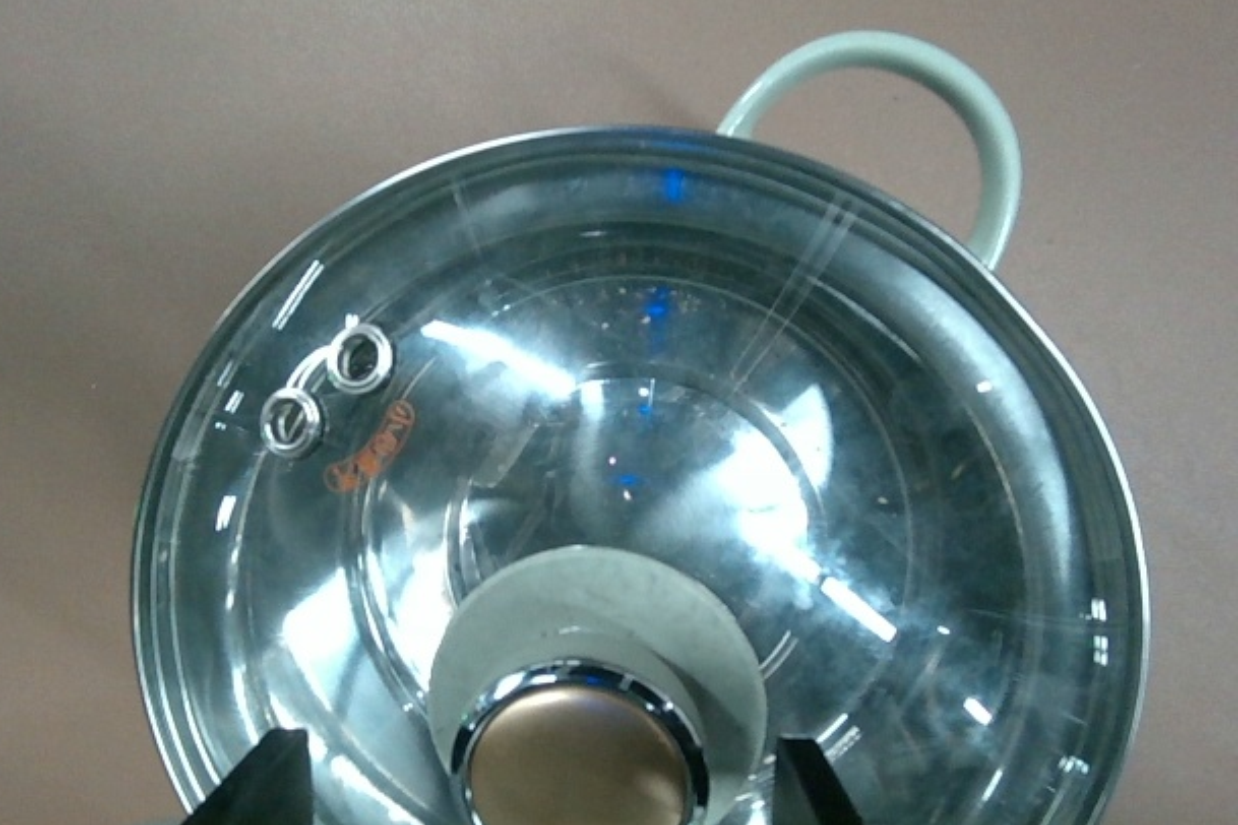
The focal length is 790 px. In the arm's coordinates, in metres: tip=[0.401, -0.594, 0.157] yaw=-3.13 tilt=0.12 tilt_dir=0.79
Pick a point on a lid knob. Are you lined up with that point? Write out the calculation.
Lid knob: pixel (578, 773)
Spot straight below the gripper: (544, 777)
Error right in the image ≈ 0.010 m
Error up in the image ≈ 0.020 m
Image right, in the arm's axes = (cos(yaw), sin(yaw)) = (cos(-3.13), sin(-3.13)) = (-1.000, -0.012)
Image up, in the arm's axes = (-sin(yaw), cos(yaw)) = (0.012, -1.000)
Move = error right × image right + error up × image up = 0.010 × (-1.000, -0.012) + 0.020 × (0.012, -1.000) = (-0.010, -0.020) m
New position = tip + move = (0.401, -0.594) + (-0.010, -0.020) = (0.391, -0.614) m
Distance to move = √((-0.010)² + (-0.020)²) = 0.022 m
Lined up (within 0.02 m)? 0.022 ≥ 0.02, so no
